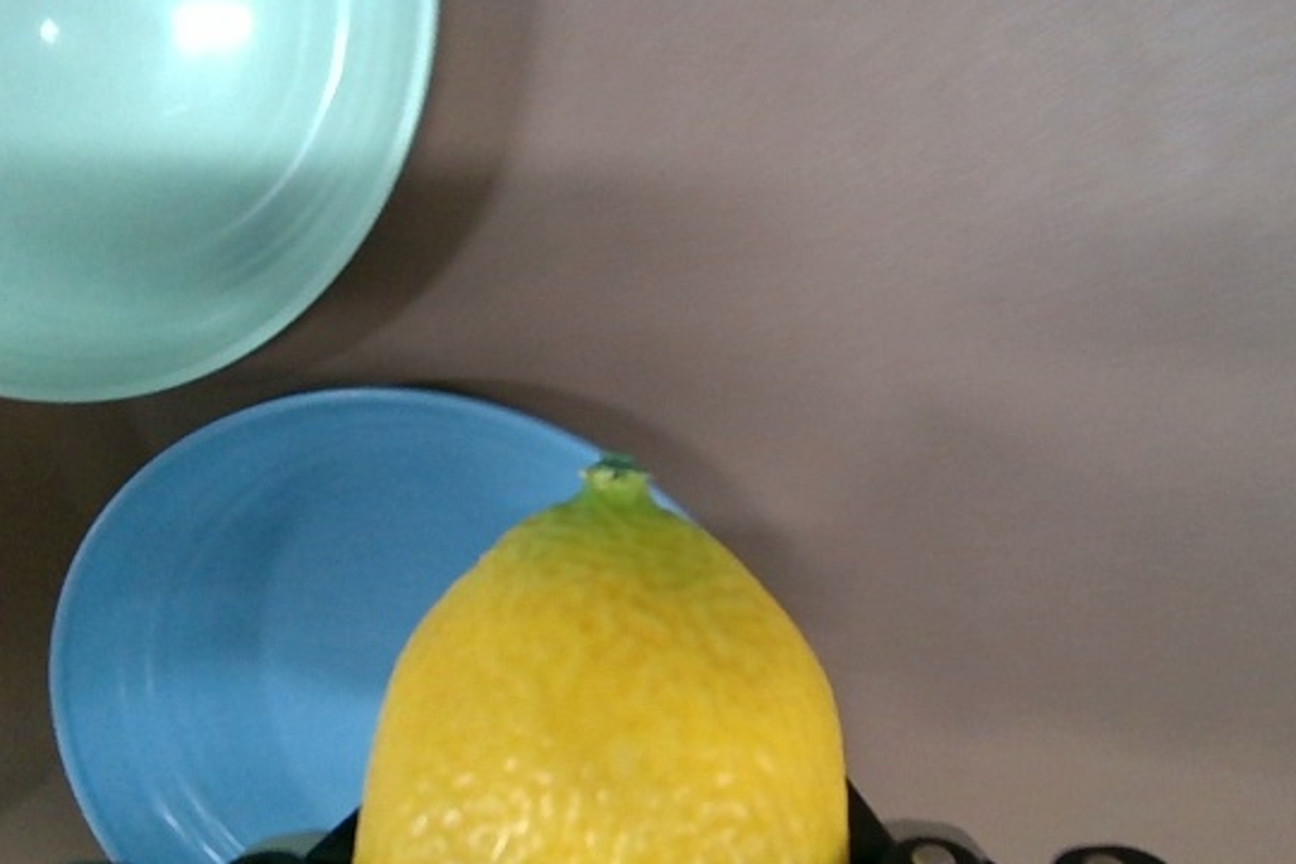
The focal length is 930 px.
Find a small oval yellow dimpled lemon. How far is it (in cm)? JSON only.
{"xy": [602, 805], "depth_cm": 9.5}
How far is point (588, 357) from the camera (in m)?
0.237
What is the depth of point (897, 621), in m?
0.251
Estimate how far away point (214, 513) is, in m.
0.248
